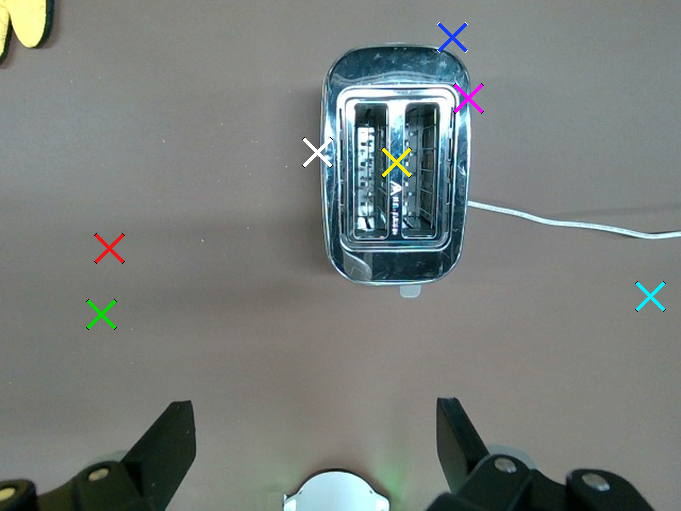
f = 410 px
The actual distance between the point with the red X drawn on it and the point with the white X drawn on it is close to 0.35 metres.
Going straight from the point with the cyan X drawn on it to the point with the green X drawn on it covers 0.86 metres.
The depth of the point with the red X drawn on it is 0.63 metres.
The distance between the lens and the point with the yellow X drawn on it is 0.42 metres.
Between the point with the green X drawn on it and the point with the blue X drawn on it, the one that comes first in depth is the point with the blue X drawn on it.
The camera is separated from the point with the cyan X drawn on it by 0.63 metres.
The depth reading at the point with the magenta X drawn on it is 0.41 metres.
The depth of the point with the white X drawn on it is 0.59 metres.
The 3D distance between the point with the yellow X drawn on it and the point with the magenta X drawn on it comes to 0.09 metres.
